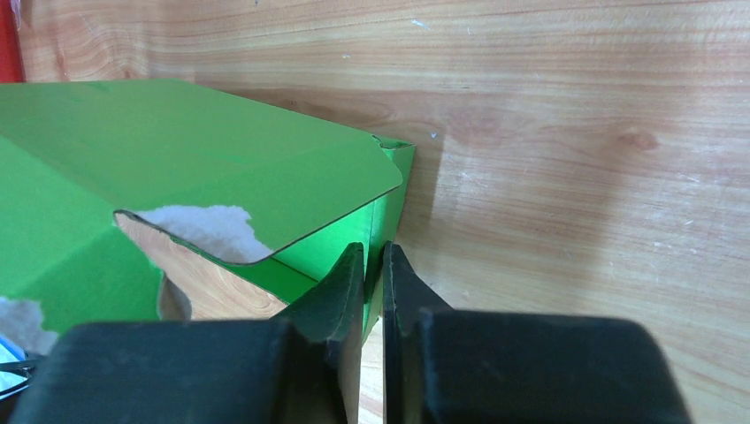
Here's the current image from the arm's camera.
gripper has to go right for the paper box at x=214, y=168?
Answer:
no
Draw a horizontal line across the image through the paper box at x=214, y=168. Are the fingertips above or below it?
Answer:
below
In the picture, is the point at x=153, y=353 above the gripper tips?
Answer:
no
